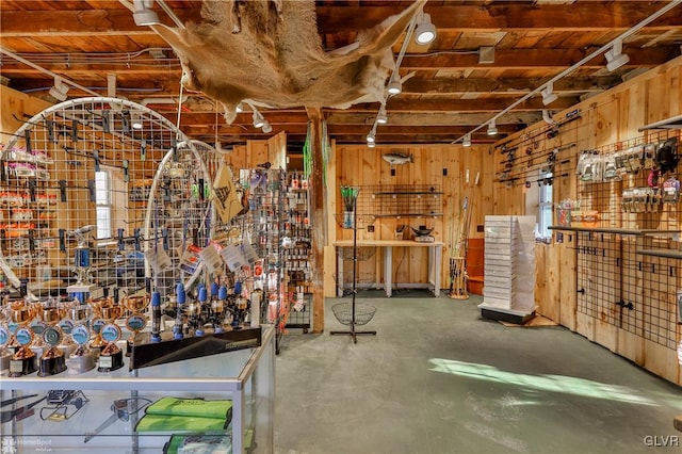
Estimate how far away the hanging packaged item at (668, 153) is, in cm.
282.4
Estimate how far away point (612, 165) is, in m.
3.484
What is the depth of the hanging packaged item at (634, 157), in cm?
312.7
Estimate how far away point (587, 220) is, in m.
3.757
